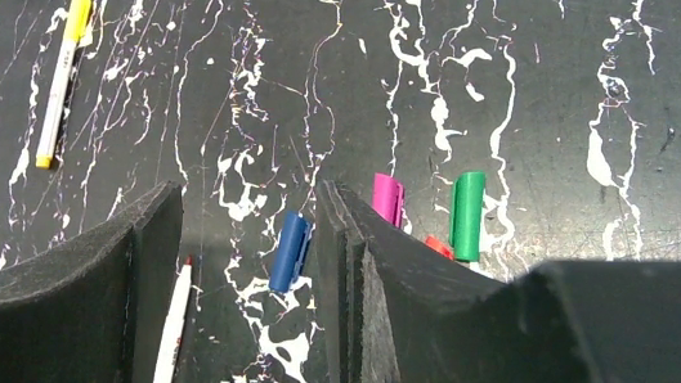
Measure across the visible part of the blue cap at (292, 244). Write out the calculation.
Actual size ~ 4.2 cm
Edges: (280, 293), (301, 214)
Apparent size = sqrt((301 - 280)**2 + (293 - 214)**2) = 82 px
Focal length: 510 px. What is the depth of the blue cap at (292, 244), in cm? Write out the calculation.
Distance = focal length * actual size / apparent size = 510 * 4.2 / 82 = 26.1 cm
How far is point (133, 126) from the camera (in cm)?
34.6
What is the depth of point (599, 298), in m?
0.033
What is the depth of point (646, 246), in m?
0.212
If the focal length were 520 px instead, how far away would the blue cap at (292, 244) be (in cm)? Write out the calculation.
Distance = focal length * actual size / apparent size = 520 * 4.2 / 82 = 26.6 cm
